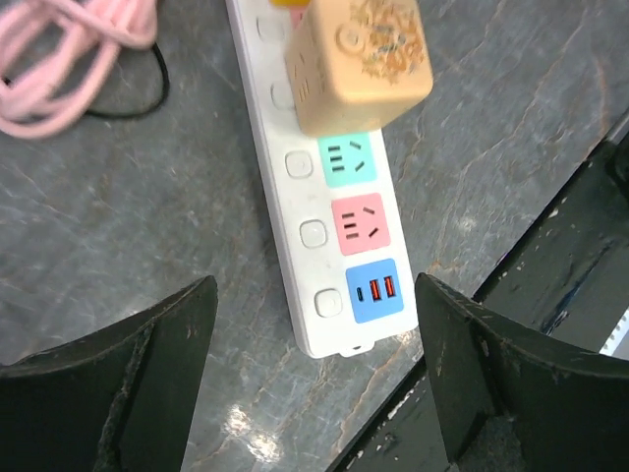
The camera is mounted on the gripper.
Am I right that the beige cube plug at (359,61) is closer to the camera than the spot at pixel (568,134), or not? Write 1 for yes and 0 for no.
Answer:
1
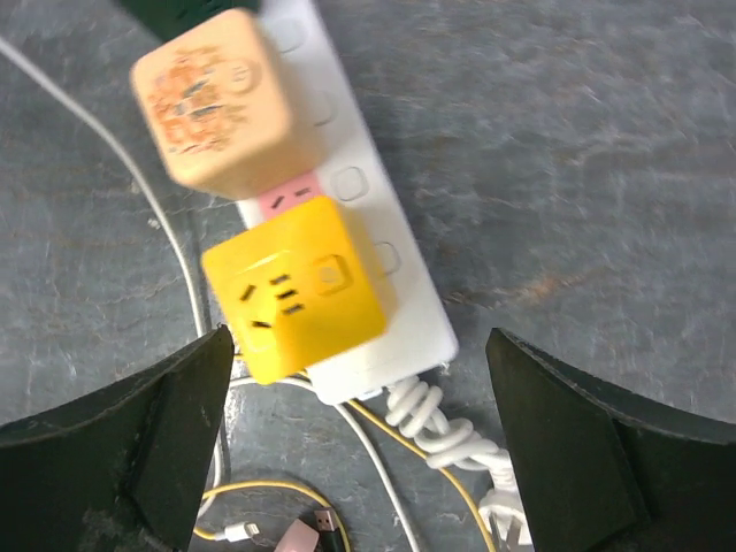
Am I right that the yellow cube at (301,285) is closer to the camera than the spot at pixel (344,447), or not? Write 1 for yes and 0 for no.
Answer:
1
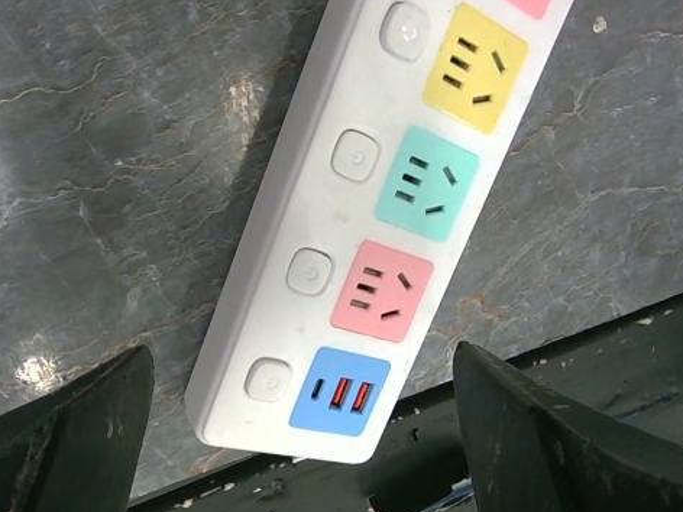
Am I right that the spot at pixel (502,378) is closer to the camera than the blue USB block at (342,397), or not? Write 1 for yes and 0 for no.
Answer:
1
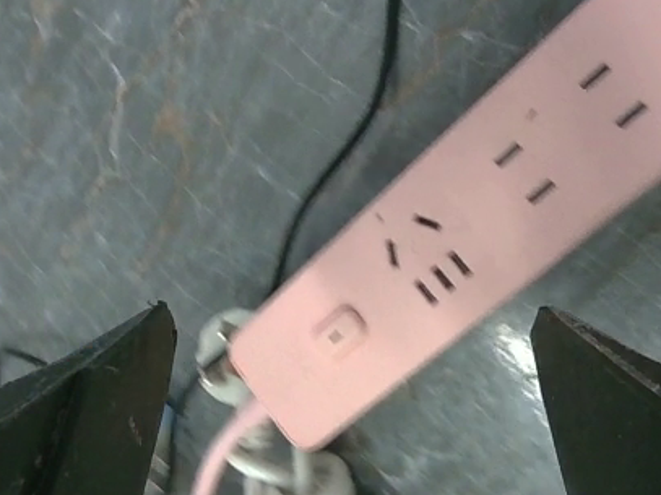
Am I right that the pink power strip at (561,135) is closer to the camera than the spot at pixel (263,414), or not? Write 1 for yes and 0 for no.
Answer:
1
